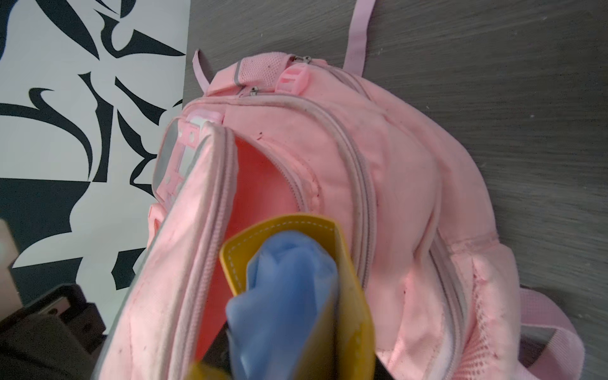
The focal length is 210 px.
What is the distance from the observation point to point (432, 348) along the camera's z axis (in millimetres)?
129

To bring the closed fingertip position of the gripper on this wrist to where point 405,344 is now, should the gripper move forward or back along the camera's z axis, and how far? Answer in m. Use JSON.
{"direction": "forward", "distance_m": 0.041}

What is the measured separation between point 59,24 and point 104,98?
0.411 ft

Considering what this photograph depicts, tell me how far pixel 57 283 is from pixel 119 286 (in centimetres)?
12.0

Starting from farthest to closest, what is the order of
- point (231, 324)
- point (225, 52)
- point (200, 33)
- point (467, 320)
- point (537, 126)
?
point (200, 33) → point (225, 52) → point (537, 126) → point (467, 320) → point (231, 324)

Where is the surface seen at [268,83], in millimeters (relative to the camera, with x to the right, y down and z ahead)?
(-23, -102, 216)

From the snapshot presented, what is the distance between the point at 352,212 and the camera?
0.121 m

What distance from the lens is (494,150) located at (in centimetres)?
16.2

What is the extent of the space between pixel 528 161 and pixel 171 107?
2.166 feet

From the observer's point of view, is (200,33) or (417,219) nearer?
(417,219)

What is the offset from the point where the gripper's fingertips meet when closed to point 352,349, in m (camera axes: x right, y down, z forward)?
(0.017, -0.011, -0.038)

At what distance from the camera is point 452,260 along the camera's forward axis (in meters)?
0.135

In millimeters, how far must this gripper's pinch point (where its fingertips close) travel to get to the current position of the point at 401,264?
77

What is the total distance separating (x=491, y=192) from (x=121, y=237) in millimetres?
700

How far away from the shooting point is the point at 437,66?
0.186 meters

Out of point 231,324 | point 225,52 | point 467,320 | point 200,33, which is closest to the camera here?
point 231,324

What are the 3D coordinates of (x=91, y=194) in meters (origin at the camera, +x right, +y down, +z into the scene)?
(-0.453, 0.008, 0.483)

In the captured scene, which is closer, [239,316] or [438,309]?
[239,316]

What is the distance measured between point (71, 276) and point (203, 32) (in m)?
0.591

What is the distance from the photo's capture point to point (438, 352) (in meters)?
0.128

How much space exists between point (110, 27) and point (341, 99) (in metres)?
0.562

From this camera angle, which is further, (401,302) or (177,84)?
(177,84)

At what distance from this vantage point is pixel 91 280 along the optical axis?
510mm

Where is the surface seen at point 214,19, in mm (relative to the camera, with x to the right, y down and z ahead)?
(-158, -330, 437)

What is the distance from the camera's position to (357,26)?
232 mm

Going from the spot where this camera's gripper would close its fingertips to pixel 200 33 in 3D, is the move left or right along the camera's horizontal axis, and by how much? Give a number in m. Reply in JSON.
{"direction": "left", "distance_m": 0.199}

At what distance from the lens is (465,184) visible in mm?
148
